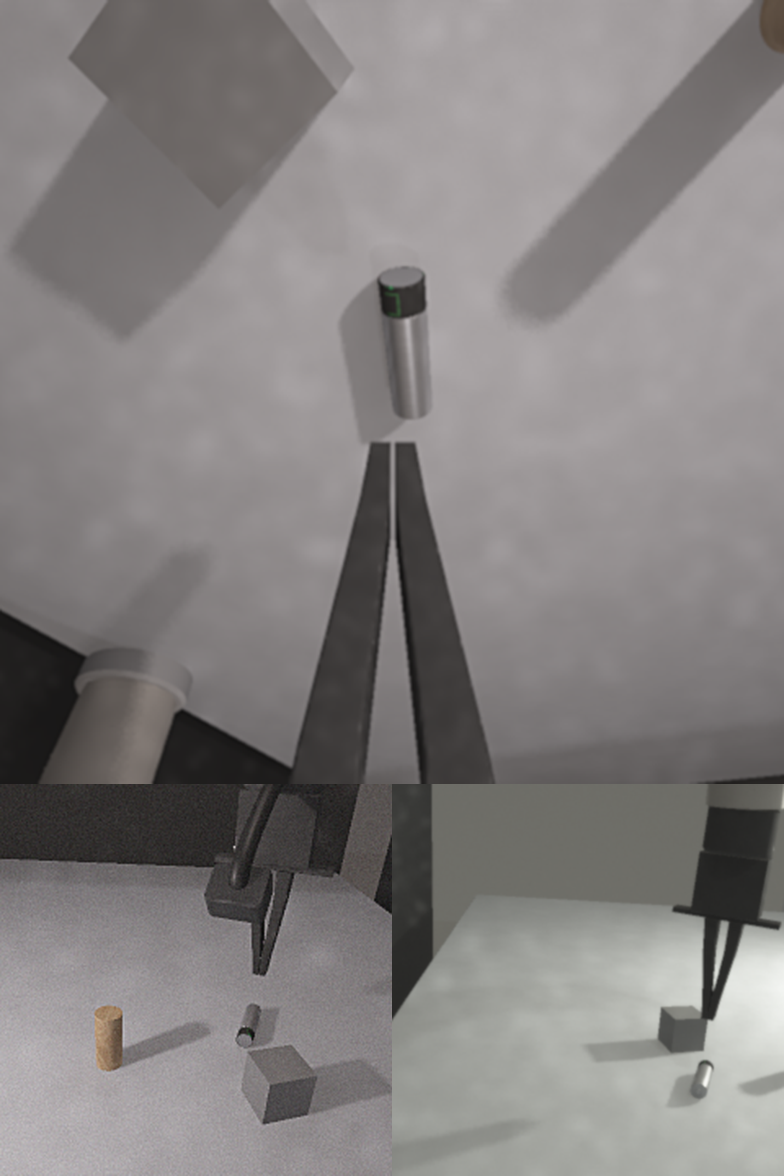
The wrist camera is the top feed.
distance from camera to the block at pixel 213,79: 123 mm
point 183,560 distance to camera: 334 mm
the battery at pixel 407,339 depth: 201 mm
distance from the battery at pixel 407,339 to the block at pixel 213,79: 107 mm
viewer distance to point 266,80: 123 mm
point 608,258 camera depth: 196 mm
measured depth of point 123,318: 220 mm
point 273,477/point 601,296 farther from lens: point 273,477
